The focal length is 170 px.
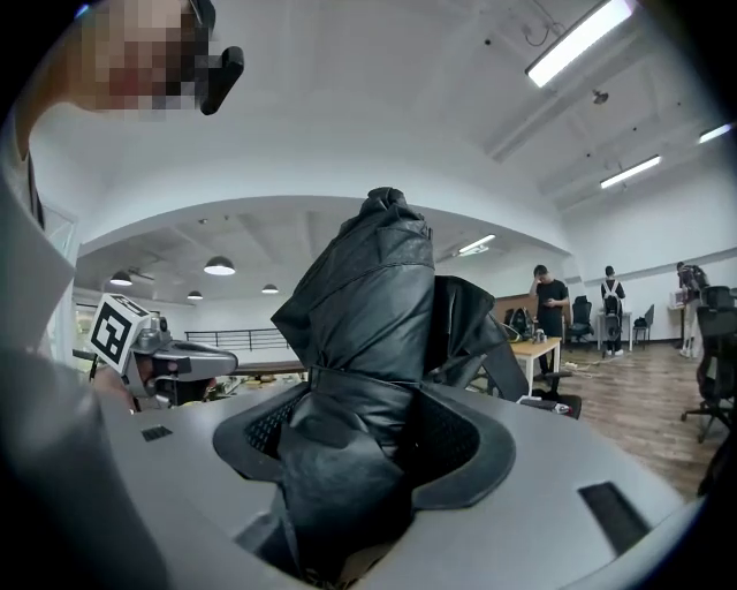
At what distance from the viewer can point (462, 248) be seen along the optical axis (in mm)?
4643

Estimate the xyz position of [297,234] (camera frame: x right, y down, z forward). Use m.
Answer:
(-1.786, -1.530, 4.113)

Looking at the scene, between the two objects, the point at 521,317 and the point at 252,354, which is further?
the point at 252,354

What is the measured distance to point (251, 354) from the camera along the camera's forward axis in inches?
200.53

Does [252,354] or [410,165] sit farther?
[252,354]

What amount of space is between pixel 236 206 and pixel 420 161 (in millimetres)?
1675

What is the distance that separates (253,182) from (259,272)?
5.49 meters

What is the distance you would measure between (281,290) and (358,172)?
18.100 ft

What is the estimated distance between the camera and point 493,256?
4.59m

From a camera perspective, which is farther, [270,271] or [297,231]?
[270,271]

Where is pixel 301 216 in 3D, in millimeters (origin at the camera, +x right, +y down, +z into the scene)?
(-1430, -1684, 3402)

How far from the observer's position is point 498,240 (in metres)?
3.96

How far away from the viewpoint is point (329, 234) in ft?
14.64

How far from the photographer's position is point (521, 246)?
368.1 cm

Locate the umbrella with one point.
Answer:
(369, 346)

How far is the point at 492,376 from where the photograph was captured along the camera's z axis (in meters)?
1.08

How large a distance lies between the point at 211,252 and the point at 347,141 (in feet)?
15.89

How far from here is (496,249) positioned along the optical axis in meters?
4.26
